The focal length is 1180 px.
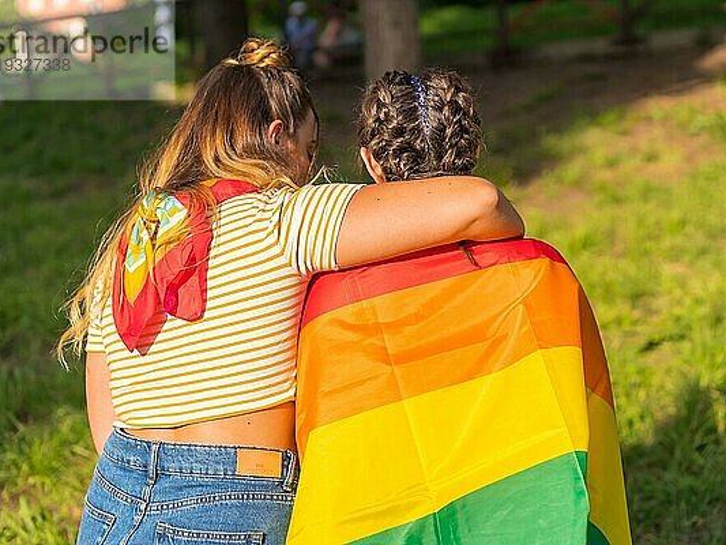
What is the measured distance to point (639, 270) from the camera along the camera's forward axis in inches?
246

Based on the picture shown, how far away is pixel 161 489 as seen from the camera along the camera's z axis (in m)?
2.26

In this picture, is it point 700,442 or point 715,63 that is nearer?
point 700,442

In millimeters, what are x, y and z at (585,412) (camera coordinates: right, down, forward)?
(438, 276, 2326)

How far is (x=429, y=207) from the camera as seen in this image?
7.00 feet

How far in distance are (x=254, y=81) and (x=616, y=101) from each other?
8.49 m

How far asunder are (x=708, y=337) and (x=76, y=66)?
1151 centimetres

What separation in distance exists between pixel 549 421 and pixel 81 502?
2.63 metres

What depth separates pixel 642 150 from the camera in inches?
343

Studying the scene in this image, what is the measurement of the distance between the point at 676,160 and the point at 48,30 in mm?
8095

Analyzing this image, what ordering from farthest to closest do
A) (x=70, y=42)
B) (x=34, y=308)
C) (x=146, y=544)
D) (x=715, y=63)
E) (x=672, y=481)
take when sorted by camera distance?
(x=70, y=42) > (x=715, y=63) > (x=34, y=308) > (x=672, y=481) > (x=146, y=544)

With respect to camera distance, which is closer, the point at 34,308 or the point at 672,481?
the point at 672,481

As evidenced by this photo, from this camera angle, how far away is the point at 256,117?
237cm

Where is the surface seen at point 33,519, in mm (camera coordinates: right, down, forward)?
(-1189, 892, 4278)

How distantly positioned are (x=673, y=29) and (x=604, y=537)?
12.8m

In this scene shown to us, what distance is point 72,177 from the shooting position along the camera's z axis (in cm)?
1042

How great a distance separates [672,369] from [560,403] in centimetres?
299

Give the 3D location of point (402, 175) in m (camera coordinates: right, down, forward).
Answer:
(0.08, -0.20, 2.38)

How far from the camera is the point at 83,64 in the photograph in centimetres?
1488

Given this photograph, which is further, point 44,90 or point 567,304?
point 44,90

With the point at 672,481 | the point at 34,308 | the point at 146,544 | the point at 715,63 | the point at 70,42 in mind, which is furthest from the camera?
the point at 70,42

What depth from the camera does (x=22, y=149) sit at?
37.7ft

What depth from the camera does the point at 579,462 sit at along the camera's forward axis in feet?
7.49
